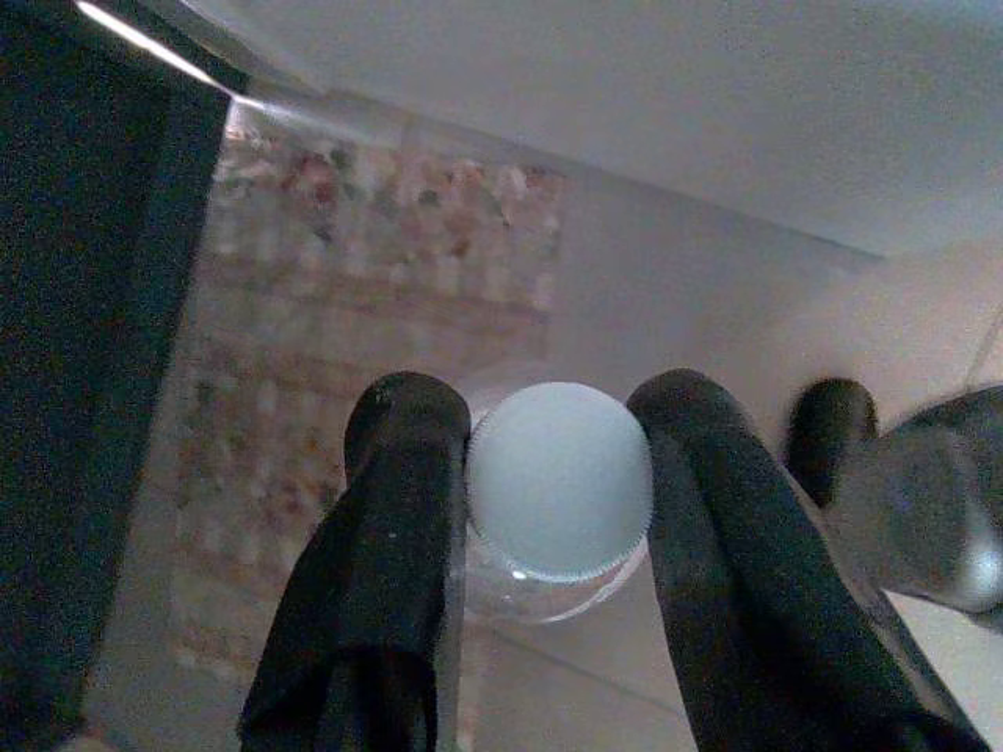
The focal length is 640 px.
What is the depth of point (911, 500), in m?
0.277
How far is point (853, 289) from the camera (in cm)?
59.0
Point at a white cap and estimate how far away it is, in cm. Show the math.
Position in the image: (558, 458)
Edges: (559, 383), (559, 582)
Apparent span = 582 - 383 = 199 px
Actual span ≈ 2.8 cm
Depth = focal length * actual span / apparent span = 640 * 2.8 / 199 = 9.0 cm
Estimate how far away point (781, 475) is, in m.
0.069
